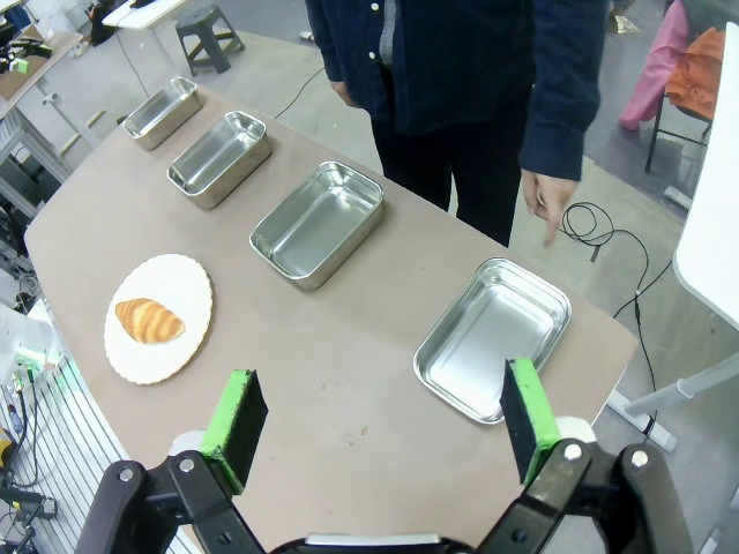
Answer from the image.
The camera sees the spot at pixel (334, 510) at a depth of 44.9cm.
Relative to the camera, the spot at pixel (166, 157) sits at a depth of 78.7cm.
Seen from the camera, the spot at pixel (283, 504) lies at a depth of 46.2cm.
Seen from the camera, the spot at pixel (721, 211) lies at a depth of 52.5cm.
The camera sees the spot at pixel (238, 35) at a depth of 263.3cm.
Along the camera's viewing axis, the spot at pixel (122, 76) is 270.0cm out.
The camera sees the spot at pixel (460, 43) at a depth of 51.7cm.
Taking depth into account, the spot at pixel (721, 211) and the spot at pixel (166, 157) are 107.5cm apart.
